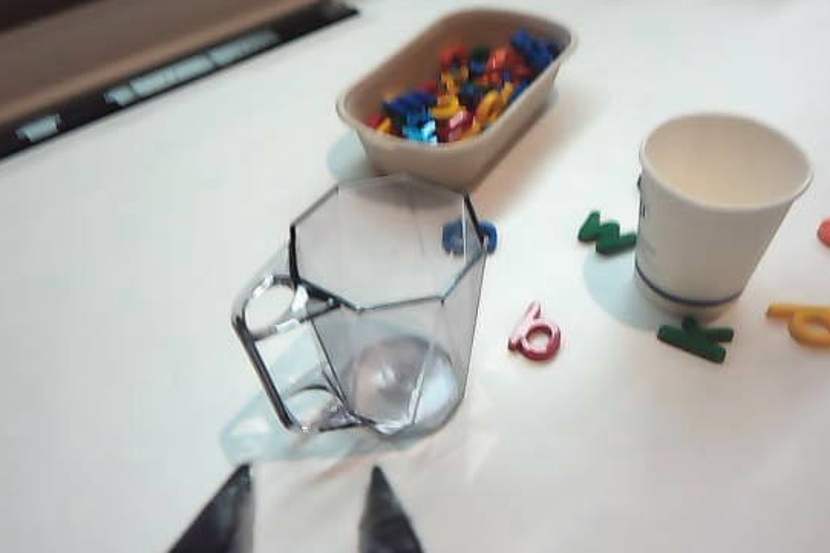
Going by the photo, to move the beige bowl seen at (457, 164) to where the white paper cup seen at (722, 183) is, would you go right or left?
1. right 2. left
1. right
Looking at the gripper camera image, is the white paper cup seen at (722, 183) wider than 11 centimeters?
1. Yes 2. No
2. No
